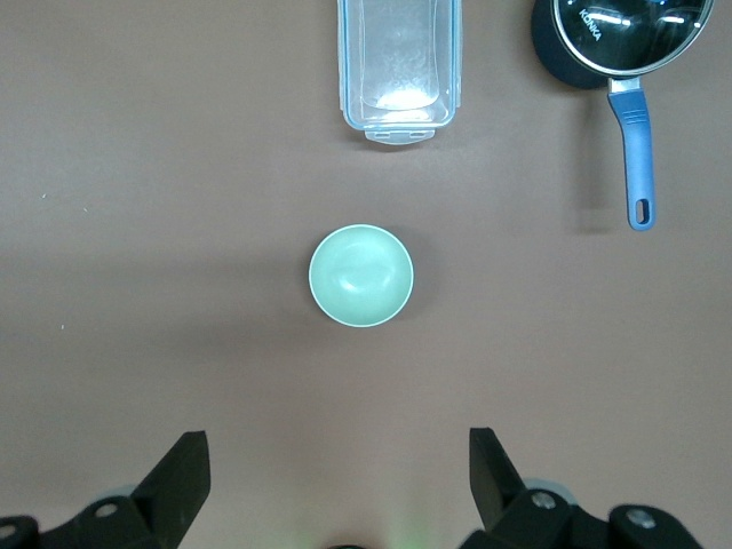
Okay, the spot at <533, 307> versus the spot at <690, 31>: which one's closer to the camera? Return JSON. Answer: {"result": "spot at <690, 31>"}
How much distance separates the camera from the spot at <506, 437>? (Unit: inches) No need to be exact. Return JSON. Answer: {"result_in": 26}
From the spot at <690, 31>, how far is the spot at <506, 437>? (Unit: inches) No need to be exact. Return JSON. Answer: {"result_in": 22}
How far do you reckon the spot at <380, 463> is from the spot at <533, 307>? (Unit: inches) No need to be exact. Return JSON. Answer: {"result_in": 13}
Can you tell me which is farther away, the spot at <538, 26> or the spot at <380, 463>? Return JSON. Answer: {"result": "spot at <380, 463>"}
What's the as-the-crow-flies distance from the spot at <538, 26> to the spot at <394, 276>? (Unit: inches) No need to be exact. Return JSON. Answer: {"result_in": 14}
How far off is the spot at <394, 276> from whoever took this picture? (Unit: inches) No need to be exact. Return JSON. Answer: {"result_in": 24}
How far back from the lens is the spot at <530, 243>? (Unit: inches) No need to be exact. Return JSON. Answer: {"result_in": 24}
